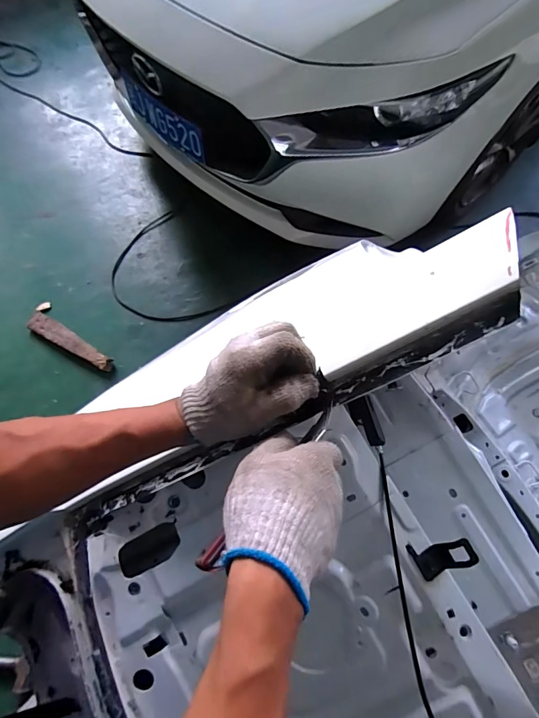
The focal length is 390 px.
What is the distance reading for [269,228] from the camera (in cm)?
148.7

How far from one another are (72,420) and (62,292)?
1.507 meters

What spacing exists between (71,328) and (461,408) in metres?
1.409

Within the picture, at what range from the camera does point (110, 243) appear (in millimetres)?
1730

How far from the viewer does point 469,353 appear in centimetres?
119.6

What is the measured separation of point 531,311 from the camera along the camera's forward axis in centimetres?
124.5

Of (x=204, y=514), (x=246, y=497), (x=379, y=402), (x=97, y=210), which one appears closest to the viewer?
(x=246, y=497)

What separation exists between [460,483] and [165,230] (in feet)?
5.196

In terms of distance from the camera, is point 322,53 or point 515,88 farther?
point 515,88

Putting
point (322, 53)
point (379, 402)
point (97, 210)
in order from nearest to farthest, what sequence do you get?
point (379, 402) → point (322, 53) → point (97, 210)

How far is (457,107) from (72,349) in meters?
1.457

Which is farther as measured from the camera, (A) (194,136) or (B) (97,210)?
(B) (97,210)

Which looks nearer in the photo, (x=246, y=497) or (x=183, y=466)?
(x=246, y=497)

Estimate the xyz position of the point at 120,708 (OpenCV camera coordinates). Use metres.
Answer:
(-0.171, 0.401, 0.449)

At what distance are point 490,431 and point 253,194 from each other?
1.082 meters

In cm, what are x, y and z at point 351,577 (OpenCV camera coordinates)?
(9.5, 25.3, 45.4)

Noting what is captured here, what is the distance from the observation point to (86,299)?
163.2cm

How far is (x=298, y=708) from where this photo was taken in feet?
1.452

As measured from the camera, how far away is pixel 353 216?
4.396 ft

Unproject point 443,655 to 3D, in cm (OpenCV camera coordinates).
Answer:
(19.4, 33.1, 43.8)

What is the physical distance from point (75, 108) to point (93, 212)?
3.050ft

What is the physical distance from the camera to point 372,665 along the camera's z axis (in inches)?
17.18

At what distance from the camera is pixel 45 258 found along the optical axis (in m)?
1.735
